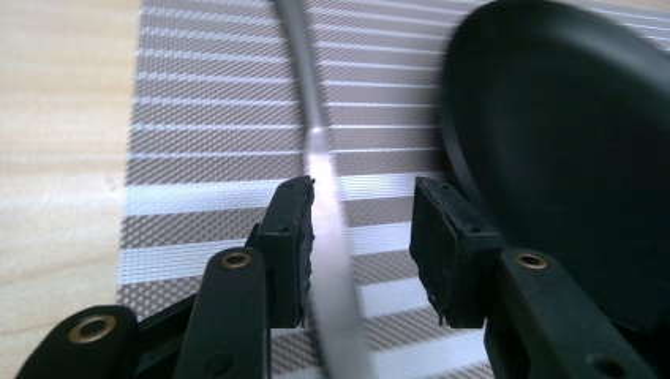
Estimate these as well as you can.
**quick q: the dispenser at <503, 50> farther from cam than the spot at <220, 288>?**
not in this picture

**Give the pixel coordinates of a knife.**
<323, 198>

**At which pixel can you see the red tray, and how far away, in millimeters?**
red tray not visible

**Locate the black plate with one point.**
<568, 157>

